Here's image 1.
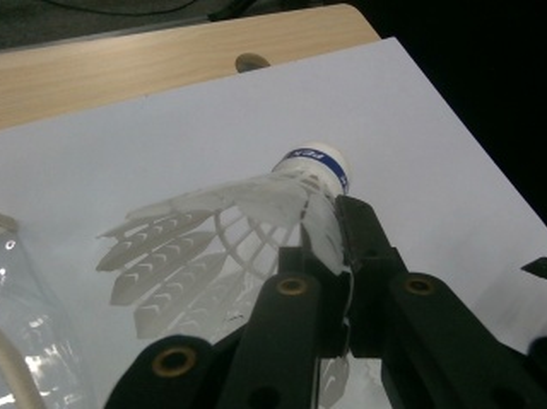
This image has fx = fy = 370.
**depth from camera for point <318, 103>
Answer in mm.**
462

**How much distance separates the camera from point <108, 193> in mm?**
337

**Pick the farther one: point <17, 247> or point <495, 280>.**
point <495, 280>

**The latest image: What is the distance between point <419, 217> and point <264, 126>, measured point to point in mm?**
213

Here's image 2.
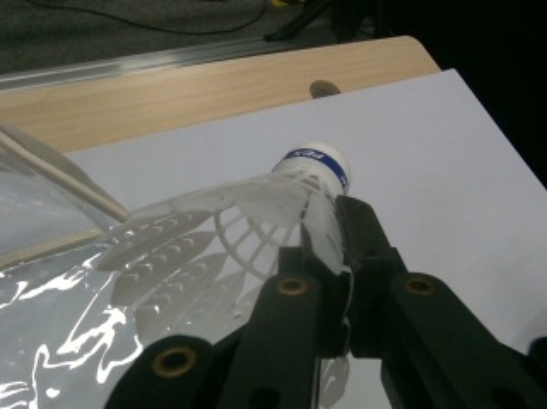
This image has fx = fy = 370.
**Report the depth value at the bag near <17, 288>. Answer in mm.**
308

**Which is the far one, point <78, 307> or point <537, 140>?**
point <537, 140>

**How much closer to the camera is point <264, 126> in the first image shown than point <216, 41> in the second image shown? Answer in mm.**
978

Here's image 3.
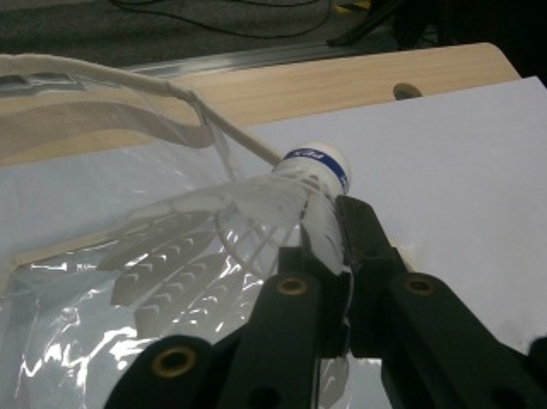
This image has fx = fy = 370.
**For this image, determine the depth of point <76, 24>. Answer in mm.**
1285

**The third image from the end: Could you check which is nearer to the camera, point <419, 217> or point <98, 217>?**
point <98, 217>

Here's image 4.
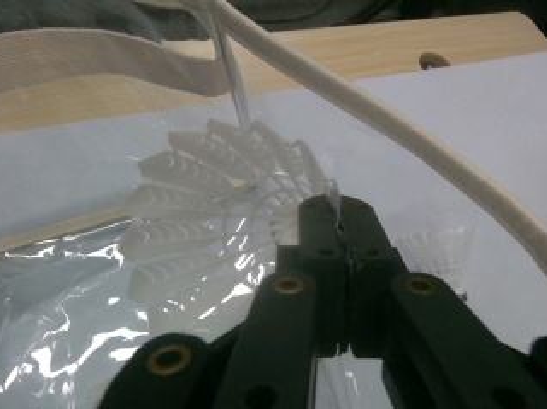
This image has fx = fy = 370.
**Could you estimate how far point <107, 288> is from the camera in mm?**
270

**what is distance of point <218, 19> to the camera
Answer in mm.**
130

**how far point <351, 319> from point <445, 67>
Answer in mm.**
461

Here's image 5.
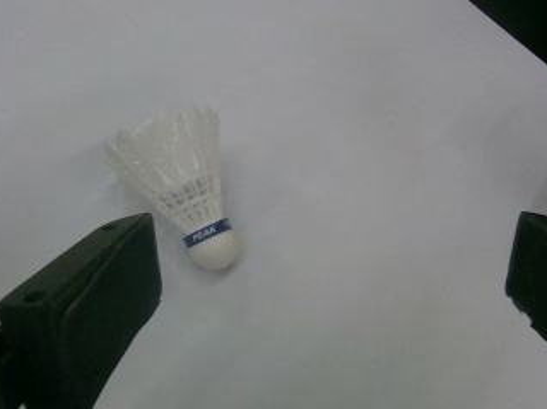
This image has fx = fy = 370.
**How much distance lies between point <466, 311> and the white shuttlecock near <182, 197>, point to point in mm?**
188

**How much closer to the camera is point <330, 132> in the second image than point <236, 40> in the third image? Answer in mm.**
942

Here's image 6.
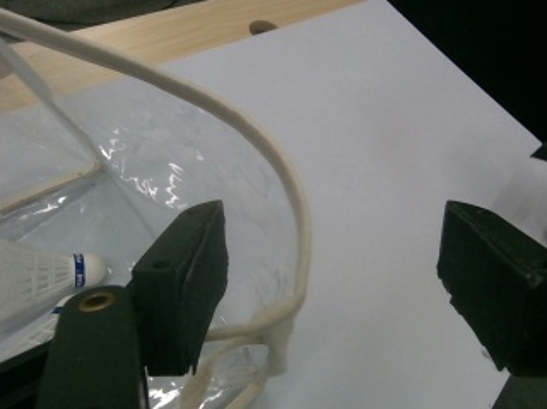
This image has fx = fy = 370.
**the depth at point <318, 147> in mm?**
431

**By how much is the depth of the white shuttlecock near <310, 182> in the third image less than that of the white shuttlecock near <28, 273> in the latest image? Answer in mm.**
131

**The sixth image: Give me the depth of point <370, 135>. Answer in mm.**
463

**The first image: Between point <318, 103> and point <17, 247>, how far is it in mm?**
344

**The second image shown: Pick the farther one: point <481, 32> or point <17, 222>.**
point <481, 32>

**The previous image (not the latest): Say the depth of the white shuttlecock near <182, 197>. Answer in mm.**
185

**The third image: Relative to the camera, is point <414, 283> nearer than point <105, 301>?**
yes

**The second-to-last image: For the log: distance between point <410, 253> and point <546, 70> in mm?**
323

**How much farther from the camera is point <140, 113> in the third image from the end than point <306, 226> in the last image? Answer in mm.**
204

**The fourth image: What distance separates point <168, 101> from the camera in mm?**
345

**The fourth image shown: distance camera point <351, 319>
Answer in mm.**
80

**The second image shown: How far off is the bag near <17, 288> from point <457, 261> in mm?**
445

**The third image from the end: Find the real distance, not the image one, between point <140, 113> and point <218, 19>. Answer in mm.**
226

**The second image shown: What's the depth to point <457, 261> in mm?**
433

